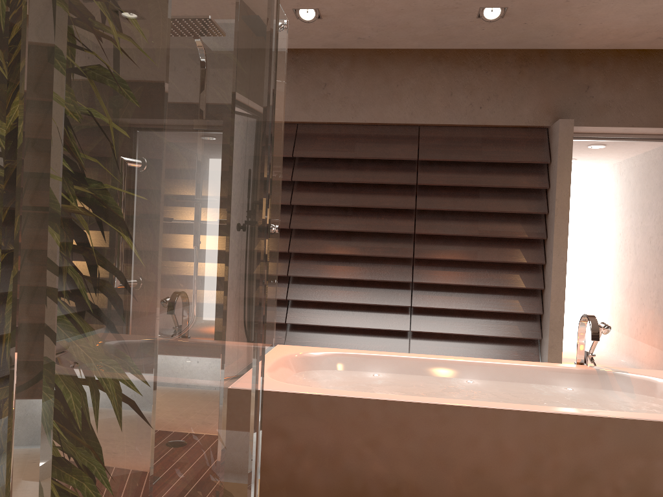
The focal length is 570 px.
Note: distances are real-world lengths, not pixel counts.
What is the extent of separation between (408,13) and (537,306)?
2.32 m

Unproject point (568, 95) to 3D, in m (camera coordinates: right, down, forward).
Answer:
(1.79, -1.16, 4.34)

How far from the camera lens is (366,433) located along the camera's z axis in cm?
207

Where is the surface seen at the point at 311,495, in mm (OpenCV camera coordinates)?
(-74, 902, 2096)

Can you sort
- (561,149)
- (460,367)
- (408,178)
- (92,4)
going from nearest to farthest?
1. (92,4)
2. (460,367)
3. (561,149)
4. (408,178)

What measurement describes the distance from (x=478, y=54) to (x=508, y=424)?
10.7 feet

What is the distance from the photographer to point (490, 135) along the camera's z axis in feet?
14.6

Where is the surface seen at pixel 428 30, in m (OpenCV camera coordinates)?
(0.66, -1.47, 3.87)

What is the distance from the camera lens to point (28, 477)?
8.7 inches

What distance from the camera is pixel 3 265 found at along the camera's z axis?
0.73 ft

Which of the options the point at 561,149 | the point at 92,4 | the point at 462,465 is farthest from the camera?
the point at 561,149

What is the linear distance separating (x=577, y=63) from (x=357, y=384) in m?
3.17

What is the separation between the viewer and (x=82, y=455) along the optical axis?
0.80 ft

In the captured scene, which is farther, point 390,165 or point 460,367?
point 390,165

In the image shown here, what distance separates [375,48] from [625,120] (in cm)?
197

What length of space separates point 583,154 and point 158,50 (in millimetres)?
4840

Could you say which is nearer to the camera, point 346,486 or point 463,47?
point 346,486

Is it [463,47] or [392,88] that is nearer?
[463,47]

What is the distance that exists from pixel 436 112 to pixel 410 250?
109 centimetres

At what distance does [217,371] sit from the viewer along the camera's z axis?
422 mm

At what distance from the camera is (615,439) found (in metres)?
1.96

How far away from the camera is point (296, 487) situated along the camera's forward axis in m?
2.10

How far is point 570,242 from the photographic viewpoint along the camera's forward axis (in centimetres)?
462
